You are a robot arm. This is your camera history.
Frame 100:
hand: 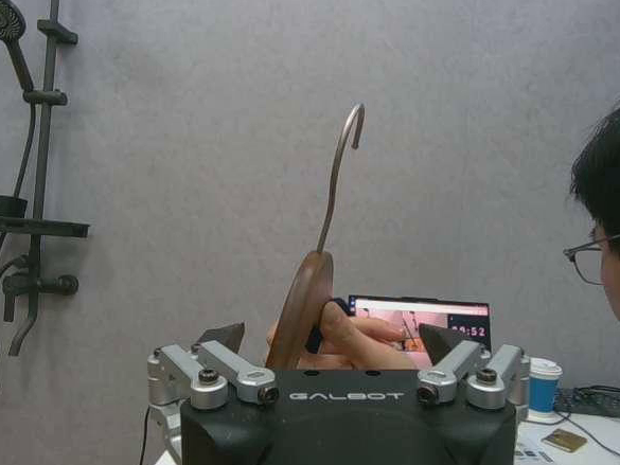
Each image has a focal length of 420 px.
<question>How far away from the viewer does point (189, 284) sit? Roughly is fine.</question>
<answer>1.2 metres</answer>
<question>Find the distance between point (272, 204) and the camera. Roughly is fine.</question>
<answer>1.2 metres</answer>
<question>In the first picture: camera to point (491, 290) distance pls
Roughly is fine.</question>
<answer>1.2 metres</answer>
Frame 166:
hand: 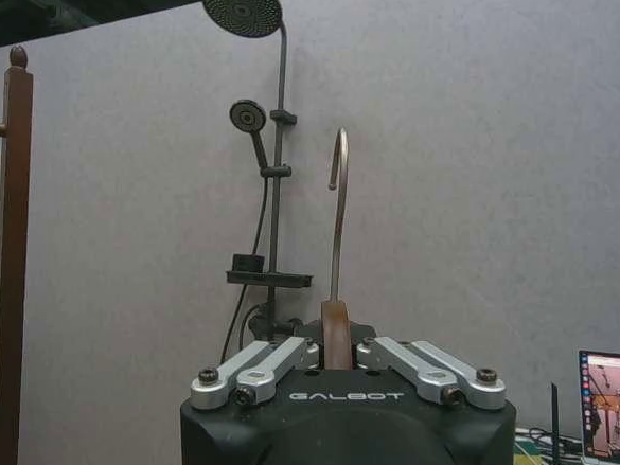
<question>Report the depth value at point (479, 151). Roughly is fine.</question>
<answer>1.2 metres</answer>
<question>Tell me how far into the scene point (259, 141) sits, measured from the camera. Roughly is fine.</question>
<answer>1.4 metres</answer>
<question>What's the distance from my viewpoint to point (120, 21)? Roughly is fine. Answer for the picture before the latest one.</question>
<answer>1.2 metres</answer>
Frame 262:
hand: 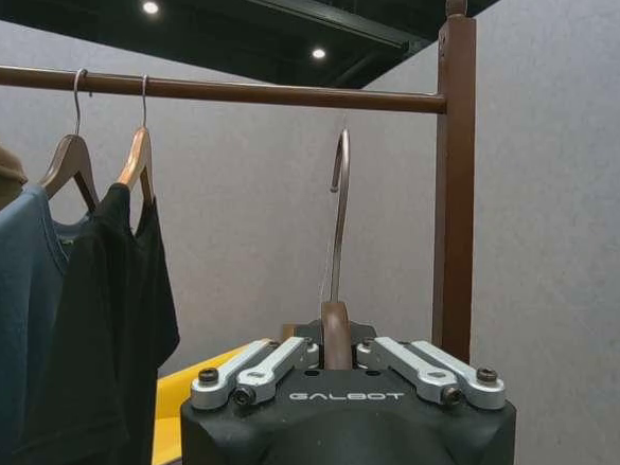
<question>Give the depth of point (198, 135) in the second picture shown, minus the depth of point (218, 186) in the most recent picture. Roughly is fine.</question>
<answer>0.4 metres</answer>
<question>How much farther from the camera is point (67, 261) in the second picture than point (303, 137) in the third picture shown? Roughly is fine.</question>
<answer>0.6 metres</answer>
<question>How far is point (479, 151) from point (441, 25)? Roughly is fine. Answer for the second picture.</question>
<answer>0.4 metres</answer>
